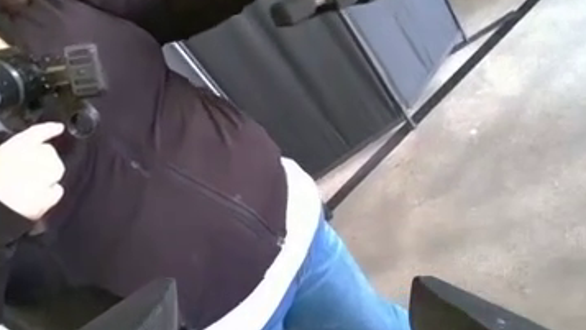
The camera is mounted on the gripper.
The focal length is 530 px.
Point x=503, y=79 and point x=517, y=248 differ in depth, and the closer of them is point x=517, y=248.
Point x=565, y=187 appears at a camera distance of 1.65 m.
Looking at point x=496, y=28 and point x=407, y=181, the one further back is point x=496, y=28.
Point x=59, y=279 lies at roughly 0.53 m from the camera.
